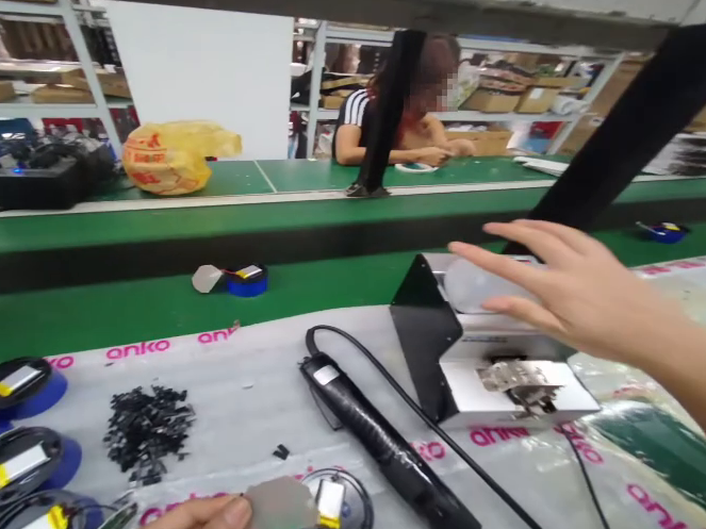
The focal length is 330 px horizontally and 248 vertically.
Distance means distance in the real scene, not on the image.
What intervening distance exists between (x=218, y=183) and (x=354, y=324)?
571 millimetres

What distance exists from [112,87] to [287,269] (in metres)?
2.059

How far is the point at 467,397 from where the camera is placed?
0.306 metres

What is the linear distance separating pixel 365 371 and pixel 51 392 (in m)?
0.309

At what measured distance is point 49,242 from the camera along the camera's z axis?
57.1cm

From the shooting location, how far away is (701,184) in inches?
57.14

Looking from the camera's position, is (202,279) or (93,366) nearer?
(93,366)

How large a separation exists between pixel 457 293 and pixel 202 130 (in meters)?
0.653

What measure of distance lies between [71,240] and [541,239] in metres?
0.771

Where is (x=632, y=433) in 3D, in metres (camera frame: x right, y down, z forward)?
(0.280, 0.227, 0.400)

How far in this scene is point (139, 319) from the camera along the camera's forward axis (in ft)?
1.288

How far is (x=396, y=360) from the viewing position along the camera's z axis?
40.1 centimetres

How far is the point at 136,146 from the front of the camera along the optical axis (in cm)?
55.9

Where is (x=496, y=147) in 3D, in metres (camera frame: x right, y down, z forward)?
(0.894, -0.992, 2.211)

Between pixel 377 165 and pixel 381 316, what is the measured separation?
45.9cm

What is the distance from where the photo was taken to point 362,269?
0.558m

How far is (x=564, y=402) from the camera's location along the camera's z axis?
0.320 meters

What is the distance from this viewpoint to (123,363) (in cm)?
33.6

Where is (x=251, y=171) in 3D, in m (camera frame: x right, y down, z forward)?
(-0.275, -0.335, 0.853)
